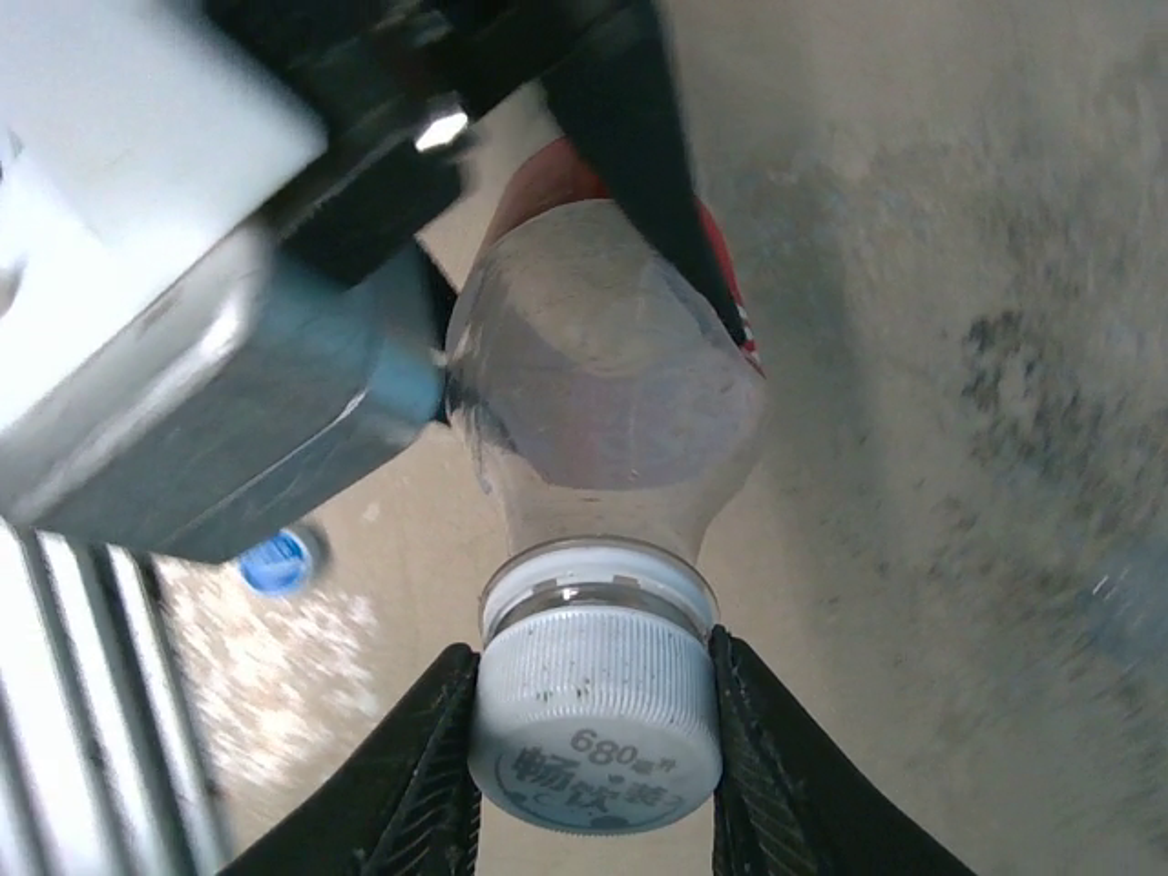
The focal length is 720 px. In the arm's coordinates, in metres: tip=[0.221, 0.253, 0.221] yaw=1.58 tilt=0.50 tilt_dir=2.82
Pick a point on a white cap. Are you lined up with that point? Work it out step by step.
White cap: pixel (594, 701)
Going straight down, the gripper lands at: (595, 677)
Error right in the picture ≈ -0.003 m
Error up in the picture ≈ 0.004 m
Picture right, in the arm's axes = (cos(yaw), sin(yaw)) = (cos(1.58), sin(1.58)) = (-0.009, 1.000)
Picture up, in the arm's axes = (-sin(yaw), cos(yaw)) = (-1.000, -0.009)
Move = error right * picture right + error up * picture up = -0.003 * (-0.009, 1.000) + 0.004 * (-1.000, -0.009) = (-0.004, -0.003) m
Goal = tip + move = (0.221, 0.253) + (-0.004, -0.003) = (0.217, 0.250) m
Distance to move = sqrt((-0.004)^2 + (-0.003)^2) = 0.005 m
Lined up (within 0.02 m)? 0.005 < 0.02, so yes
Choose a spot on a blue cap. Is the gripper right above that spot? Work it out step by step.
Blue cap: pixel (276, 561)
Going straight down, the gripper lands at: (595, 677)
Error right in the picture ≈ -0.093 m
Error up in the picture ≈ -0.019 m (measured in the arm's xy plane; from this camera angle, the point appears above the landing spot)
Picture right, in the arm's axes = (cos(yaw), sin(yaw)) = (cos(1.58), sin(1.58)) = (-0.009, 1.000)
Picture up, in the arm's axes = (-sin(yaw), cos(yaw)) = (-1.000, -0.009)
Move = error right * picture right + error up * picture up = -0.093 * (-0.009, 1.000) + (-0.019) * (-1.000, -0.009) = (0.020, -0.093) m
Goal = tip + move = (0.221, 0.253) + (0.020, -0.093) = (0.241, 0.160) m
Distance to move = sqrt(0.020^2 + (-0.093)^2) = 0.095 m
Lined up (within 0.02 m)? 0.095 >= 0.02, so no
